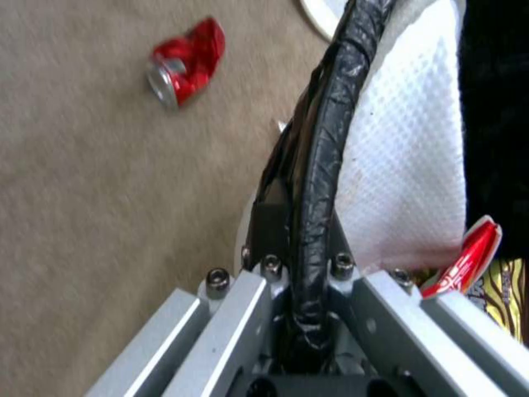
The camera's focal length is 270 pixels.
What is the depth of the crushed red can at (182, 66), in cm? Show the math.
Physical size ≈ 12.7 cm
Opposite edges: (151, 86), (225, 41)
Size in pixels = sqrt((225 - 151)^2 + (86 - 41)^2) = 87 px
Distance from the camera = focal length * physical size / size in pixels = 270 * 12.7 / 87 = 39.4 cm
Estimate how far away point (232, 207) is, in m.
0.41
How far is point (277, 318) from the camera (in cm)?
9.0
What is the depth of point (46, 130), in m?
0.31
